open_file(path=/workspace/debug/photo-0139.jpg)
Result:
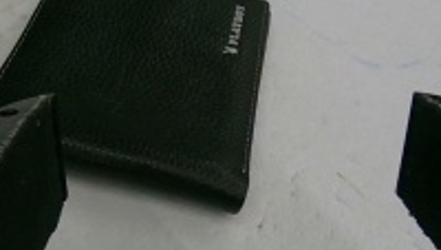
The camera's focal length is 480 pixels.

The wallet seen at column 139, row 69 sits 7.3 inches from the camera.
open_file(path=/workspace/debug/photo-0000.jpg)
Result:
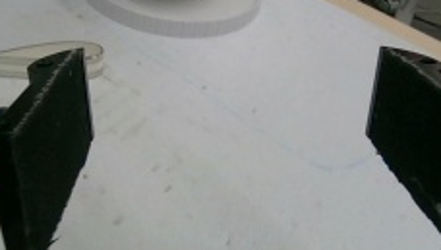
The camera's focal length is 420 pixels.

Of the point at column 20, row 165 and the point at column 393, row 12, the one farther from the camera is the point at column 393, row 12.
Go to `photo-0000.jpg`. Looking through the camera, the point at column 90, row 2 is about 12.9 inches away.
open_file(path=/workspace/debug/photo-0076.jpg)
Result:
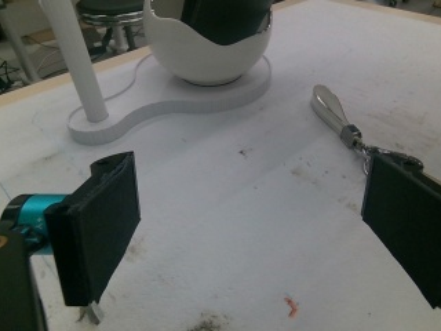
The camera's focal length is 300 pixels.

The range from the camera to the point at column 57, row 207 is 2.7 inches.
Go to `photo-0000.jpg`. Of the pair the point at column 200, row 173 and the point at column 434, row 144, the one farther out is the point at column 200, row 173.
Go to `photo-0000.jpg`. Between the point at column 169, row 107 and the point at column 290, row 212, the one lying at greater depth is the point at column 169, row 107.
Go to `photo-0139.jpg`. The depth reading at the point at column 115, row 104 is 6.8 inches.
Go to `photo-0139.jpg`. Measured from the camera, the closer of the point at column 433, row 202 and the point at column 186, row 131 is the point at column 433, row 202.
